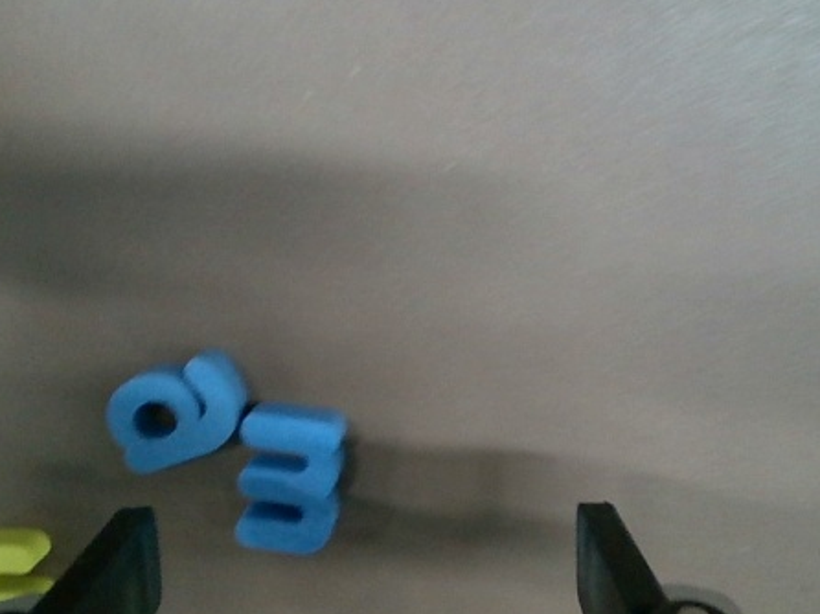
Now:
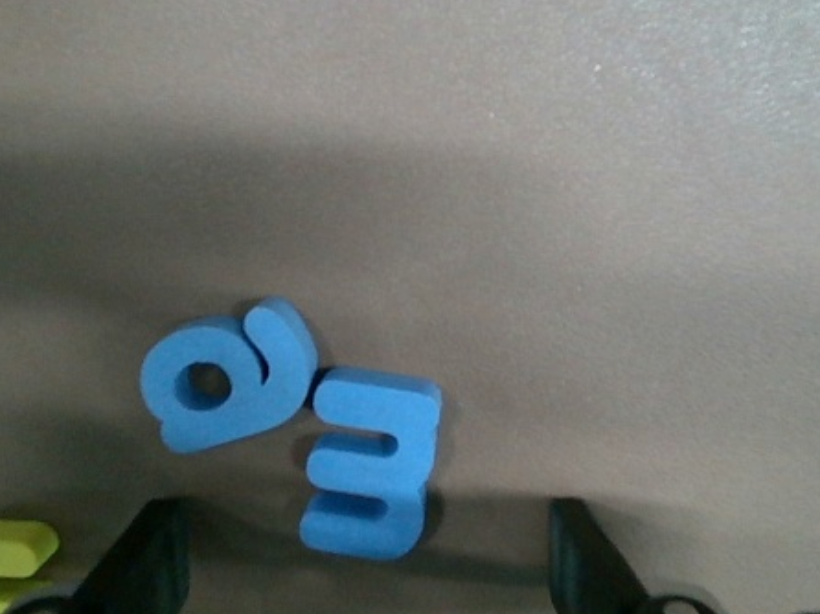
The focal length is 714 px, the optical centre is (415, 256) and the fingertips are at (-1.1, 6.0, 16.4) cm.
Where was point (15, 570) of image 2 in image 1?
[16, 568]
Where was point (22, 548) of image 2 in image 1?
[21, 551]
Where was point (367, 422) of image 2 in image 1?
[283, 447]
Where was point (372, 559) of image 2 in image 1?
[297, 553]
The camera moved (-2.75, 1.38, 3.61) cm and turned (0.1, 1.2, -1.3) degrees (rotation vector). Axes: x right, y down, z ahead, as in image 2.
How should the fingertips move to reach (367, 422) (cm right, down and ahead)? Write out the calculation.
Same point in image 1: (283, 447)
Lens distortion: small
With the camera's turn undone = (283, 447) rotated by (-0.1, -1.2, 1.3) degrees = (263, 446)
Shift in x = 263 - 367 = -104 px
Pixels from centre = 263 - 415 = -152 px
Depth = (focal length * move right - pixels from centre * move ahead) / shift = (714 * (-2.75) - (-152) * 3.61) / (-104) = (-1963.5 - (-548.72)) / (-104) = -1414.78 / (-104) = 13.6 cm
Right of the camera = (x - centre x) * depth / focal length = (367 - 415) * 13.6 / 714 = -0.9 cm
Down from the camera = (y - centre y) * depth / focal length = (422 - 256) * 13.6 / 714 = 3.2 cm
From the fingertips = (right, down, depth) - fingertips = (-0.9, 3.2, 13.6) - (-1.1, 6.0, 16.4) = (0.2, -2.8, -2.8) cm
Between the fingers? no
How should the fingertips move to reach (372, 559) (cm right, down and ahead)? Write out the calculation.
Same point in image 1: (297, 553)
Lens distortion: small
With the camera's turn undone = (297, 553) rotated by (-0.1, -1.2, 1.3) degrees = (275, 553)
Shift in x = 275 - 372 = -97 px
Pixels from centre = 275 - 415 = -140 px
Depth = (focal length * move right - pixels from centre * move ahead) / shift = (714 * (-2.75) - (-140) * 3.61) / (-97) = (-1963.5 - (-505.4)) / (-97) = -1458.1 / (-97) = 15.0 cm
Right of the camera = (x - centre x) * depth / focal length = (372 - 415) * 15.0 / 714 = -0.9 cm
Down from the camera = (y - centre y) * depth / focal length = (559 - 256) * 15.0 / 714 = 6.4 cm
From the fingertips = (right, down, depth) - fingertips = (-0.9, 6.4, 15.0) - (-1.1, 6.0, 16.4) = (0.2, 0.4, -1.4) cm
Between the fingers? yes
